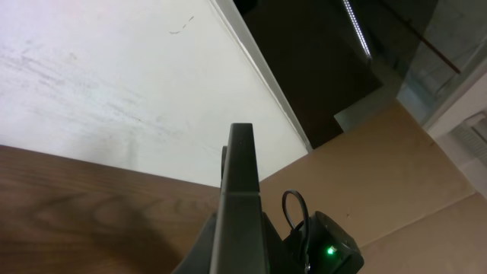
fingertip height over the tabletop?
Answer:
The tips are 322 mm up.
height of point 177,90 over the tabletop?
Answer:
Its height is 229 mm.
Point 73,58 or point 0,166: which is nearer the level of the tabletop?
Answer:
Point 0,166 is lower.
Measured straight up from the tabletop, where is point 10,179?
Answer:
Its height is 0 mm.
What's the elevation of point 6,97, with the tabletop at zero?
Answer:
Its height is 87 mm.
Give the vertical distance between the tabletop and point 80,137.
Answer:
It's 56 mm up.
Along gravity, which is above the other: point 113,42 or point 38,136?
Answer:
It's point 113,42.
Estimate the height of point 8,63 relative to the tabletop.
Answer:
Its height is 135 mm.
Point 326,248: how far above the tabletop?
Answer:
It's 323 mm up.
